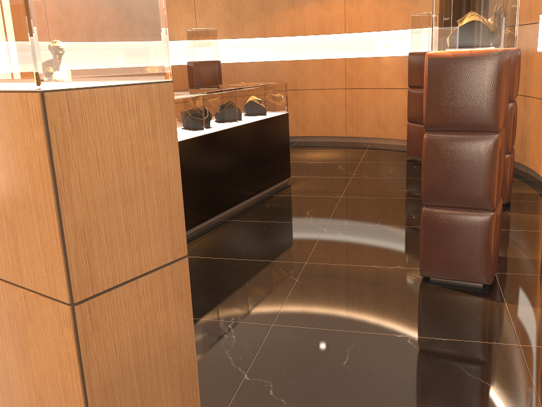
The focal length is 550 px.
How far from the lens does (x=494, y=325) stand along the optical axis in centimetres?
307

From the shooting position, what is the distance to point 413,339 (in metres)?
2.95

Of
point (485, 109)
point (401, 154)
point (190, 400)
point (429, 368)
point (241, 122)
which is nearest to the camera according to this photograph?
point (190, 400)

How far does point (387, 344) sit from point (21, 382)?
189 cm

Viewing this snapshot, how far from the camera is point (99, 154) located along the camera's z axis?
136 centimetres

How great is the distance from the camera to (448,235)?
3519mm

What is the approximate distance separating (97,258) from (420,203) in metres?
4.63

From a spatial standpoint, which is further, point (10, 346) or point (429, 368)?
point (429, 368)

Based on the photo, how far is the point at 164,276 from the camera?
1585mm

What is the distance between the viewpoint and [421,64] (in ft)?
24.3

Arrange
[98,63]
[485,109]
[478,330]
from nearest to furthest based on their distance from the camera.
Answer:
1. [98,63]
2. [478,330]
3. [485,109]

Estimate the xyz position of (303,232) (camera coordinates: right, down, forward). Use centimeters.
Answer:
(28, 25, 484)

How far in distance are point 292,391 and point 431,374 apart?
677 millimetres

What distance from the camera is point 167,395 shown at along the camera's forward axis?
5.42 ft

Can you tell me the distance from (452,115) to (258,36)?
6.81 meters

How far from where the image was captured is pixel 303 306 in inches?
134

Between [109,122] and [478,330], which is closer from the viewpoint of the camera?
[109,122]

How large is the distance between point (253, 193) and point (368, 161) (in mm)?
2582

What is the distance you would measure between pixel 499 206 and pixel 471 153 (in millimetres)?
446

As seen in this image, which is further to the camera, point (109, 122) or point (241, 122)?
point (241, 122)

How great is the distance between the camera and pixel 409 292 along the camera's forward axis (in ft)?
11.6

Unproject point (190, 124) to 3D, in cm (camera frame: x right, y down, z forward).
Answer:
(-70, -69, 478)

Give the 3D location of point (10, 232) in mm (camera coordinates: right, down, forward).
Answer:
(-679, 76, 1439)
